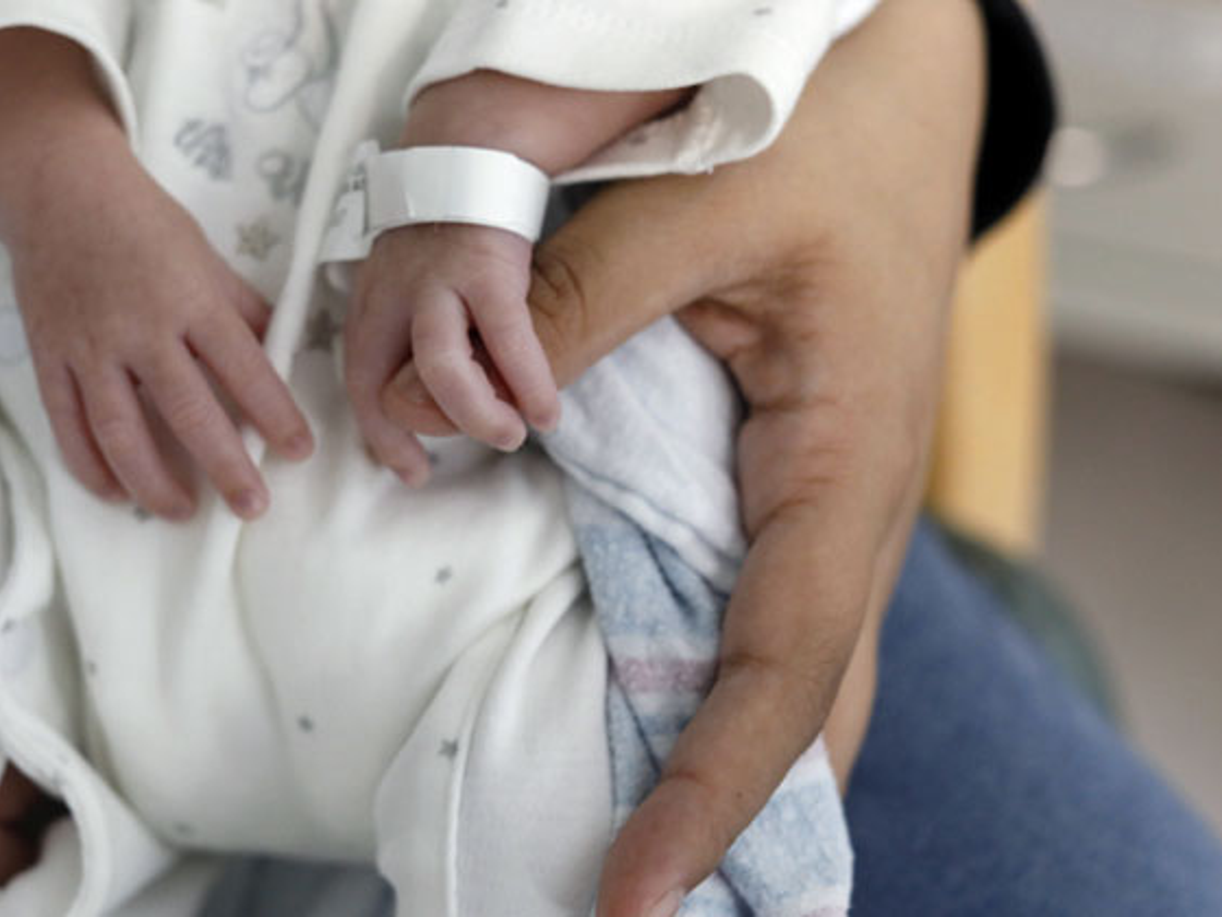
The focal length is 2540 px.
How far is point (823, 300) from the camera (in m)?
0.461
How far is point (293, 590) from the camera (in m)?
0.446
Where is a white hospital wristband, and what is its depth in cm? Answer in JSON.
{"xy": [433, 195], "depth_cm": 41.9}
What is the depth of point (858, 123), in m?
0.481
